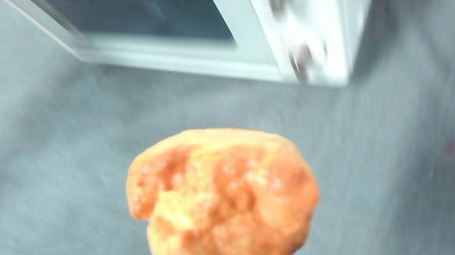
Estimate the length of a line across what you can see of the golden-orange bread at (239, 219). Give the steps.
True size ≈ 4.5 cm
Edges: (127, 188), (305, 238)
Size in pixels = √((305 − 127)² + (238 − 188)²) = 185 px
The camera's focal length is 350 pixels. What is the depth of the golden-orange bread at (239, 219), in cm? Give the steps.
Distance = focal length × true size / size in pixels = 350 × 4.5 / 185 = 8.5 cm
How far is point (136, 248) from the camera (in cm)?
38.5
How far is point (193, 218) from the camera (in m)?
0.08
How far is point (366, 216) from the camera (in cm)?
31.0
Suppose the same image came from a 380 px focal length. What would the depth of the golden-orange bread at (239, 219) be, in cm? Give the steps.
Distance = focal length × true size / size in pixels = 380 × 4.5 / 185 = 9.2 cm
